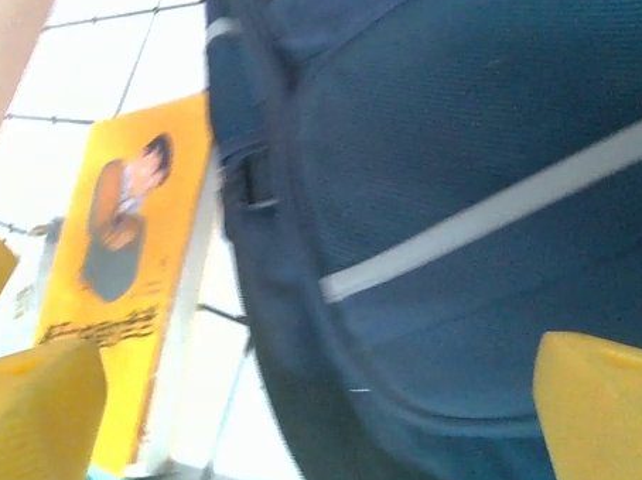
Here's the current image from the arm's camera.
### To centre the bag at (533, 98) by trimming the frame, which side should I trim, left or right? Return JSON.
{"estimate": "left"}

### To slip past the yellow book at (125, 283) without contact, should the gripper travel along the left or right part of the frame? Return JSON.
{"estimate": "right"}

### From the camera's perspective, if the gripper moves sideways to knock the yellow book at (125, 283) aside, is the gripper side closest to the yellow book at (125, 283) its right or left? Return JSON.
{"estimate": "left"}

